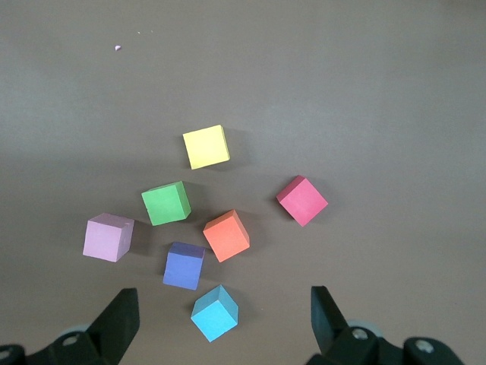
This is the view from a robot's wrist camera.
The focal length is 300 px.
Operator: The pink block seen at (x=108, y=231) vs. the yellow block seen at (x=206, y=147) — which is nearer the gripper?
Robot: The nearer one: the yellow block.
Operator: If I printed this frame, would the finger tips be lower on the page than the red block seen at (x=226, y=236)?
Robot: Yes.
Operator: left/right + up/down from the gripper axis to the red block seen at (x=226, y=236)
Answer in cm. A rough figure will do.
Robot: The sideways and vertical offset from the gripper's axis to the red block seen at (x=226, y=236) is 2 cm left and 7 cm down.
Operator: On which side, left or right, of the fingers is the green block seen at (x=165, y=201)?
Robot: Left, judging by the image.
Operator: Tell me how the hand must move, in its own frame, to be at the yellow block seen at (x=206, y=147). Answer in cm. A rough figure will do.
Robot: In the end effector's own frame, reaching the yellow block seen at (x=206, y=147) takes a move of 5 cm left, 8 cm up and 33 cm forward.
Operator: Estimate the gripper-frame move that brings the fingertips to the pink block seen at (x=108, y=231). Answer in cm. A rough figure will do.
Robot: In the tool frame, the offset from the fingertips to the pink block seen at (x=108, y=231) is 22 cm left, 6 cm down and 33 cm forward.
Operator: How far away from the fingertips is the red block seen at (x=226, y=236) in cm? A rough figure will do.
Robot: About 33 cm from the red block seen at (x=226, y=236).
